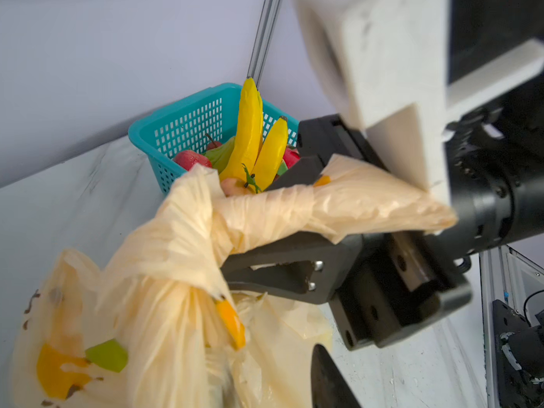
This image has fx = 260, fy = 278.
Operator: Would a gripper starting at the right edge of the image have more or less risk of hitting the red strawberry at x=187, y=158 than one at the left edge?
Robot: less
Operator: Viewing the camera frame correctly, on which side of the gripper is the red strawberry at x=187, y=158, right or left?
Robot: left
